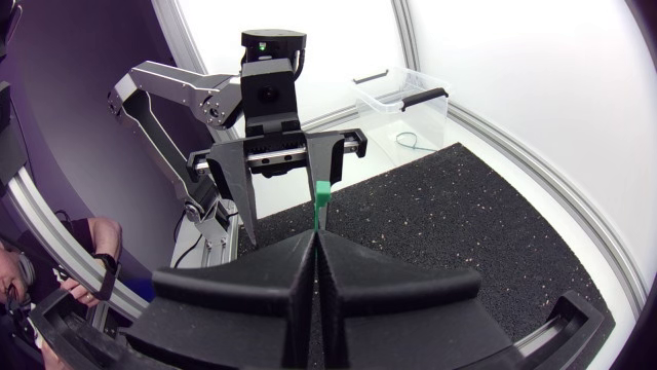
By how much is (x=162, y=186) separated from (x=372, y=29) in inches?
76.70

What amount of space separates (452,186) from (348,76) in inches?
21.00

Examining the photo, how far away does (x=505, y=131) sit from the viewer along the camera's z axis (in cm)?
45.3

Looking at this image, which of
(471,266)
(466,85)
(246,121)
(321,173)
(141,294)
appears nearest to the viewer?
(321,173)

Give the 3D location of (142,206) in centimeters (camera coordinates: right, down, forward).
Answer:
(-133.6, 24.7, 138.4)

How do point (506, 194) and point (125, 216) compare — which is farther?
point (125, 216)

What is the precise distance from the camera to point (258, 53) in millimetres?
223

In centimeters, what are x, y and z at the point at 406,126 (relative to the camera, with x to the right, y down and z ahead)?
(26.0, -13.9, 65.5)

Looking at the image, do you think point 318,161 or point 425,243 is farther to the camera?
point 425,243

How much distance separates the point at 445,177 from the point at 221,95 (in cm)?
44.7

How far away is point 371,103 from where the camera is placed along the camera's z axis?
468 mm

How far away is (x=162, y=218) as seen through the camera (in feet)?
5.191

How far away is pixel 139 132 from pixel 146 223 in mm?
1486

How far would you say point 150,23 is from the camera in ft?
5.345

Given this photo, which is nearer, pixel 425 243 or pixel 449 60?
pixel 425 243

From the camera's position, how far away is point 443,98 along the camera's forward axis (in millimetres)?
436

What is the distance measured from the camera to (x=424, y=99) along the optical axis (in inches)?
16.23

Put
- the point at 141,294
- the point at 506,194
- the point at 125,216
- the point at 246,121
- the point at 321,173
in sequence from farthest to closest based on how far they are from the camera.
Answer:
the point at 125,216 → the point at 141,294 → the point at 506,194 → the point at 246,121 → the point at 321,173

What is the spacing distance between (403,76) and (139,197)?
183.2cm

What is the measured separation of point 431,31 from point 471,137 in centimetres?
36.2

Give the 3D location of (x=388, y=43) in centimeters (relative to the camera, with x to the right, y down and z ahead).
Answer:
(25.3, -47.0, 72.8)

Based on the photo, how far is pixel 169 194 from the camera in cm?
178.0

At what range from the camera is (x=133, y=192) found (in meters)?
1.327
